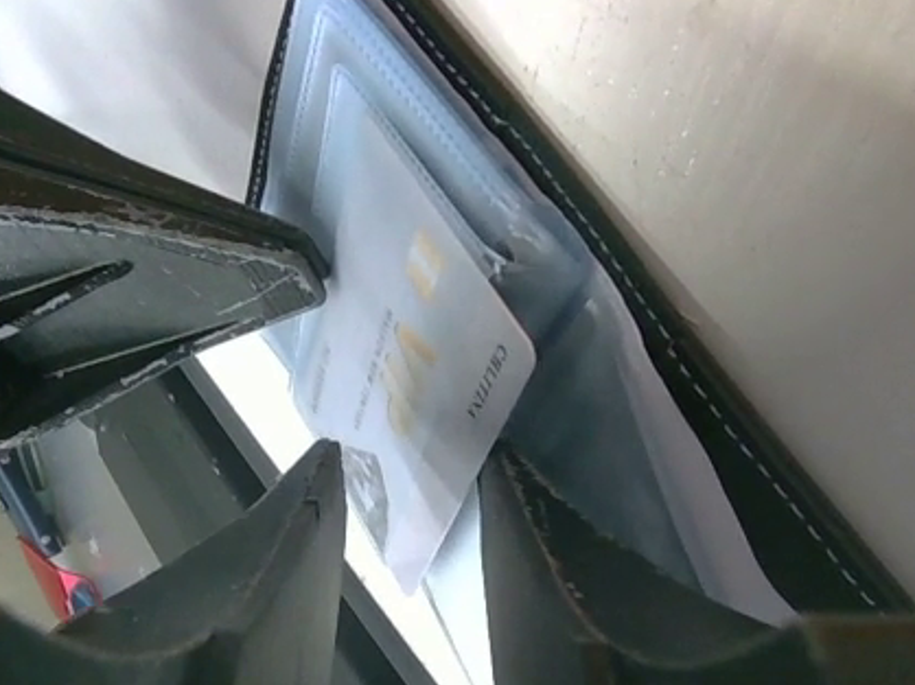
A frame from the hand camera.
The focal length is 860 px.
**Question:** So is the card holder at (712, 451) left of the fingers, or right of them?
**Answer:** Easy: right.

**Question:** left or right of the gripper, the leather cover at (815, 561)?
**Answer:** Right, no doubt.

**Question:** What is the depth gap between the gripper fingertips and the white VIP card at (414, 364), along the approach direction only? Give it in m.
**Answer:** Around 0.017 metres to go.

**Question:** Quick one: depth of the leather cover at (815, 561)? Give it in m.
**Answer:** I'd estimate 0.106 metres.

